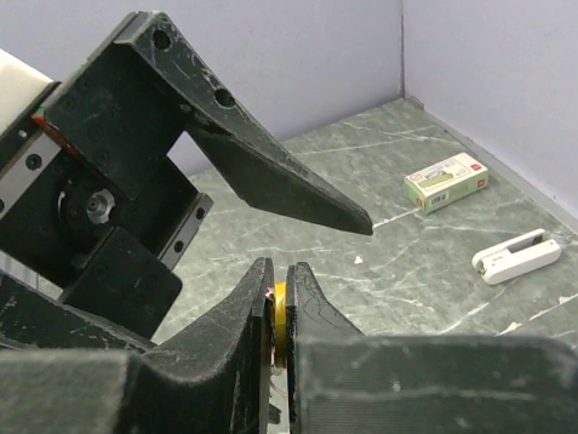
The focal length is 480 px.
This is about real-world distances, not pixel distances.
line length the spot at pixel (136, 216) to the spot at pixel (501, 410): 20.0 cm.
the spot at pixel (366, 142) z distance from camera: 83.9 cm.
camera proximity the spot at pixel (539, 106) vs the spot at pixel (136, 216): The spot at pixel (136, 216).
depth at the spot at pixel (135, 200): 21.2 cm.
